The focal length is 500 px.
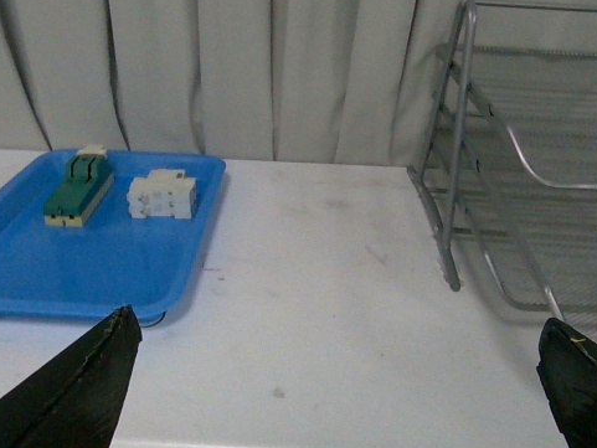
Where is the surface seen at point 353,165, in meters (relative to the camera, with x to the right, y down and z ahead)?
(0.083, -0.089, 0.755)

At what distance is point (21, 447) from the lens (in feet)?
0.212

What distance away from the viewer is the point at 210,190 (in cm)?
62.5

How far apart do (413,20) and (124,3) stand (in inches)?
14.31

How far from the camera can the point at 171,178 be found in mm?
612

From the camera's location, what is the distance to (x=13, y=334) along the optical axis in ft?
1.435

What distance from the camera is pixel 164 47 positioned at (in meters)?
0.636

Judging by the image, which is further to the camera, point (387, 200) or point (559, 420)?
point (387, 200)

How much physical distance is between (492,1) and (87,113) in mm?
556

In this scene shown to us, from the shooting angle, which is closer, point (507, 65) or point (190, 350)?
point (190, 350)

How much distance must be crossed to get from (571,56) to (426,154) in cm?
21.9

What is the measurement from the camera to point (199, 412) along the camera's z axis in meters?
0.379

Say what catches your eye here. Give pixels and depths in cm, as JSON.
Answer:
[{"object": "blue tray", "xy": [3, 277], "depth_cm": 50.1}, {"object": "white block", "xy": [163, 192], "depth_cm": 58.5}, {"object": "green-and-cream block", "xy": [77, 189], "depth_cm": 60.9}]

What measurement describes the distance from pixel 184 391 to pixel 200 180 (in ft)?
1.114

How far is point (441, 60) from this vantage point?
0.641 metres

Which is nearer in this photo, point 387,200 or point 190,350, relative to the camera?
point 190,350

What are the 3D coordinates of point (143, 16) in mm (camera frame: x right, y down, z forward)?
(-197, -263, 614)

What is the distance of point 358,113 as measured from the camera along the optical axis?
2.259 ft
